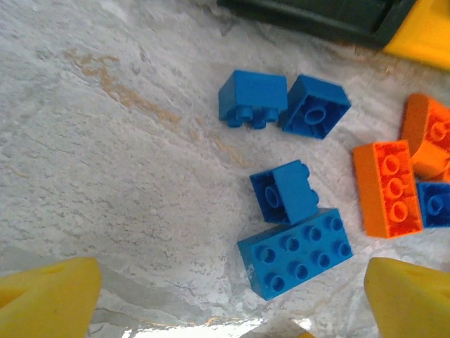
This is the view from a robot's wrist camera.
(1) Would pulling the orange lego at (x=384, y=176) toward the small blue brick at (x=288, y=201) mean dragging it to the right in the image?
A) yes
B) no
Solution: B
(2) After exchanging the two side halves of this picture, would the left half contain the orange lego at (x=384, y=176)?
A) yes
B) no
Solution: A
